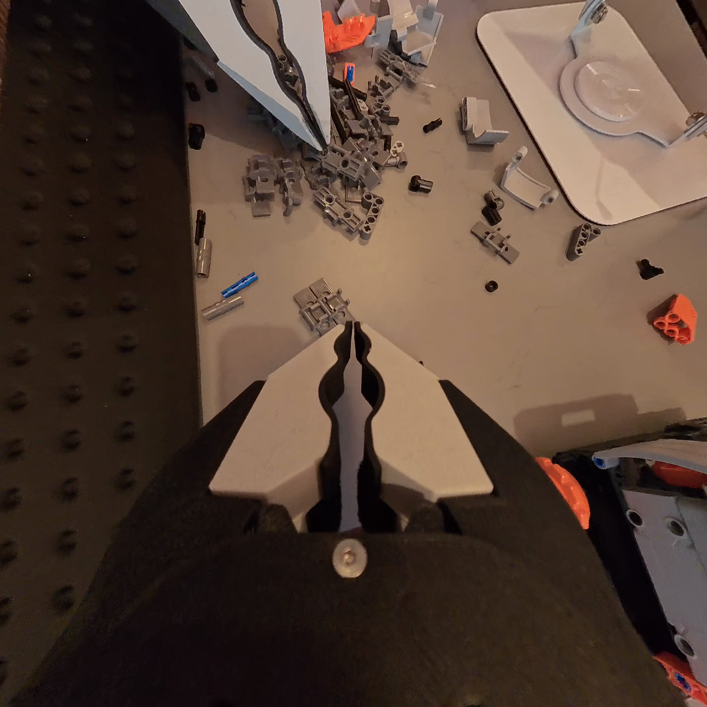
Tell me which of the spot at (101, 103) and the spot at (679, 53) is more distant from the lens.
Answer:
the spot at (679, 53)
For this image, determine the depth of the dark studded mat at (95, 267). [meters]
Answer:
0.157 metres
Estimate depth: the spot at (35, 658). [meters]
Answer:
0.119 metres
Along the viewing direction, how far away is the spot at (209, 459)? [meters]
Answer:
0.069 metres
Need the farther of the spot at (55, 681) and the spot at (1, 122) from the camera.
Answer:
the spot at (1, 122)
Looking at this photo, what's the depth of the spot at (280, 264)? [meters]
Answer:
0.194 metres
Next, the distance between the dark studded mat at (95, 267) and the spot at (1, 122). [meters]
Answer:
0.108 metres
Estimate the real-world distance between the spot at (101, 103) and the spot at (209, 459). [meters]
Answer:
0.239 metres
